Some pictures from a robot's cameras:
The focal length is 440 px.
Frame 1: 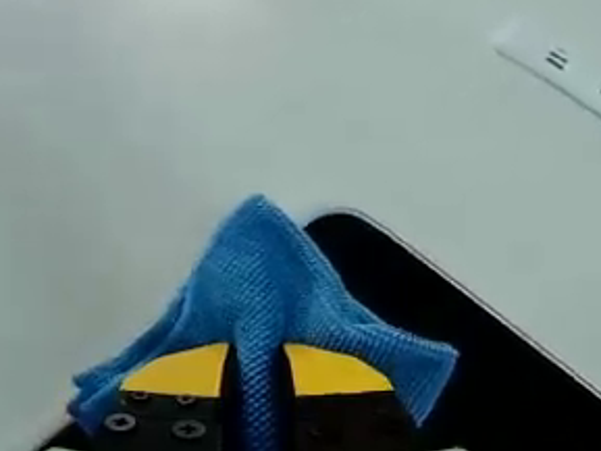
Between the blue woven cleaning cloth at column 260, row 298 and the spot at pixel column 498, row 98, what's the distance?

approximately 17.2 cm

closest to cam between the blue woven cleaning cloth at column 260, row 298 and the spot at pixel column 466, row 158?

the blue woven cleaning cloth at column 260, row 298

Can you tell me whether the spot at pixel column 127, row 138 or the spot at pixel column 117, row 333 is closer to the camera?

the spot at pixel column 117, row 333

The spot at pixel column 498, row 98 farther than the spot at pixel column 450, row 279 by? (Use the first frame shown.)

approximately 5.9 cm

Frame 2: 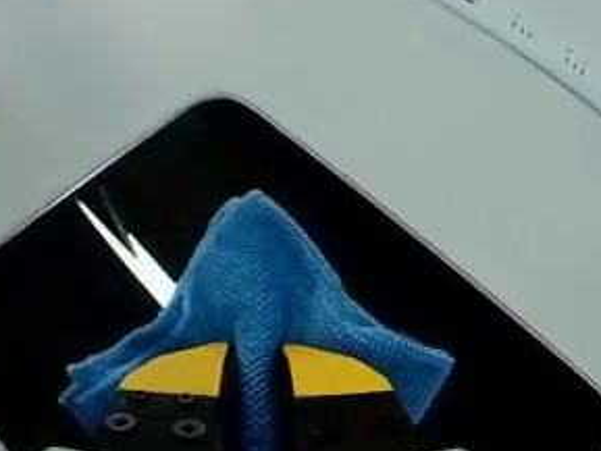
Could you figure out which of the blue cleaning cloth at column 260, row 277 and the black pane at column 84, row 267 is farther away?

the black pane

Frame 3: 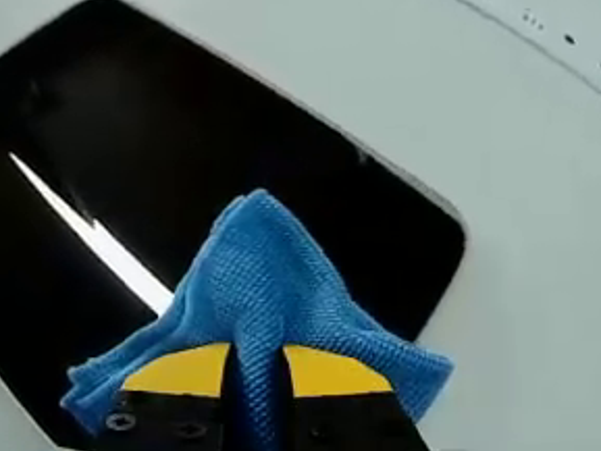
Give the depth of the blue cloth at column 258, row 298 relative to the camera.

approximately 12.4 cm

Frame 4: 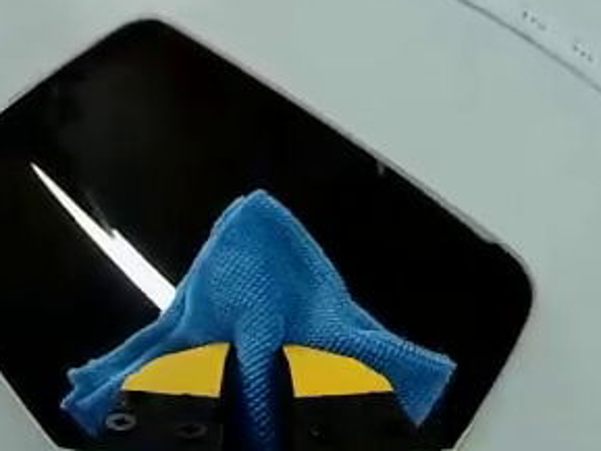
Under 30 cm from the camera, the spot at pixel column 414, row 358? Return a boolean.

true

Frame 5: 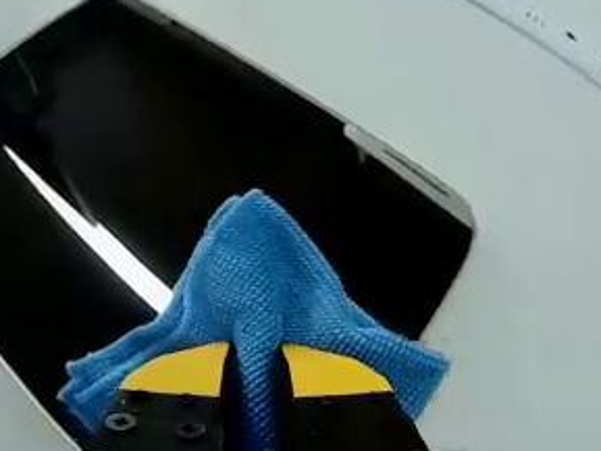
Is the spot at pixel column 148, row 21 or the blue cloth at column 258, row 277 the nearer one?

the blue cloth at column 258, row 277

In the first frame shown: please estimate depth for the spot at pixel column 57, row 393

approximately 13.0 cm

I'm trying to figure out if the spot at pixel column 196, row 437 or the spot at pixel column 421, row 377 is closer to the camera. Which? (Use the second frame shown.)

the spot at pixel column 196, row 437

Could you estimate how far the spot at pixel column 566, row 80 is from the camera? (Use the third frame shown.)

approximately 23.9 cm

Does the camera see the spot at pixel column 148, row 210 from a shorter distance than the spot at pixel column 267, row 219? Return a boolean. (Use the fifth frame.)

false

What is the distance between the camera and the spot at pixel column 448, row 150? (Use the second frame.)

approximately 20.2 cm

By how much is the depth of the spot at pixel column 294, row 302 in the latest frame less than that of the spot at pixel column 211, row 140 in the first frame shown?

6.4 cm

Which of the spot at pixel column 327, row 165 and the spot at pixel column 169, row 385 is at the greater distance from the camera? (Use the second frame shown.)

the spot at pixel column 327, row 165

